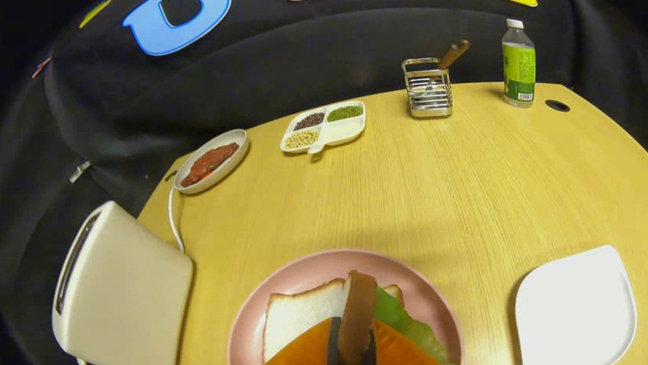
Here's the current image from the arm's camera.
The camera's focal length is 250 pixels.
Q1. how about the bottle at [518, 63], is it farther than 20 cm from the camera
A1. yes

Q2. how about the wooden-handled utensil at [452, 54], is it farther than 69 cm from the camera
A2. no

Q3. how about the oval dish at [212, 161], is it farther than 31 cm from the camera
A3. yes

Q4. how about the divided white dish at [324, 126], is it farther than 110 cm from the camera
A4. no

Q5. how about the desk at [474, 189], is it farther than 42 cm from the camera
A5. no

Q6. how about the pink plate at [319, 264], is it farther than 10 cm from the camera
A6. yes

